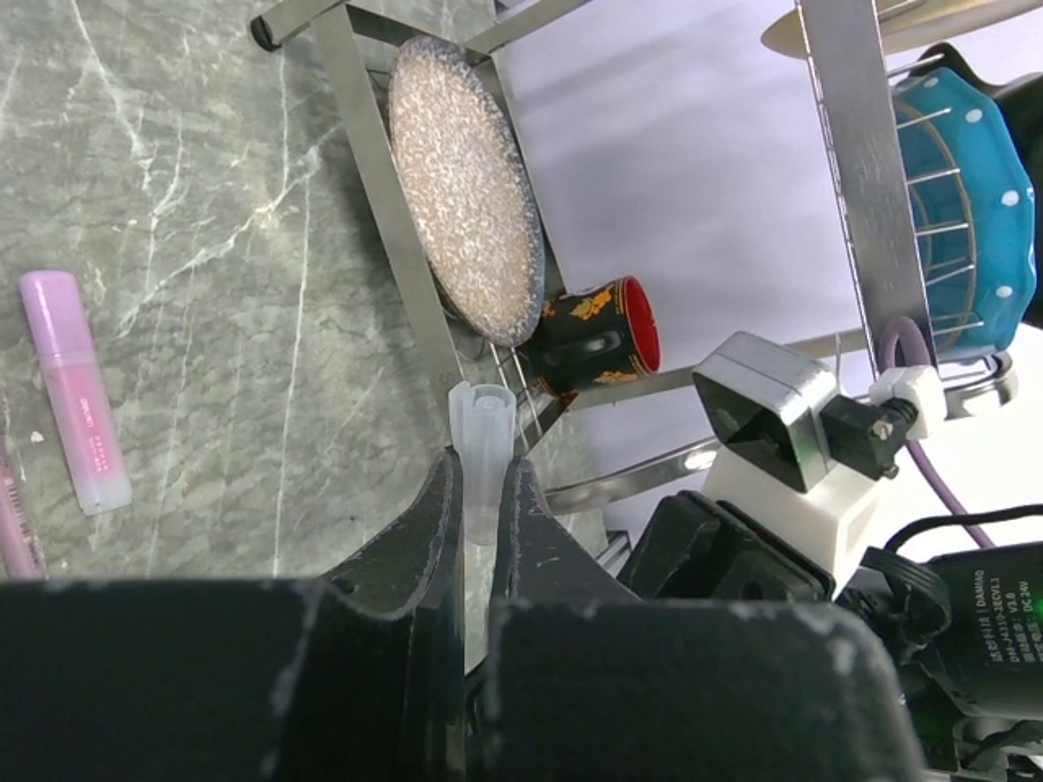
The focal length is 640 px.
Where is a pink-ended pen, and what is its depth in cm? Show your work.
Location: (52, 300)
Edges: (45, 270), (106, 510)
Apparent size = √((106 − 45)² + (510 − 270)²) = 248 px
Physical size ≈ 11.7 cm
Distance = focal length × physical size / apparent size = 640 × 11.7 / 248 = 30.2 cm
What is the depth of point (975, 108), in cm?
34.8
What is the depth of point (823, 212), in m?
0.695
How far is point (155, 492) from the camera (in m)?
0.340
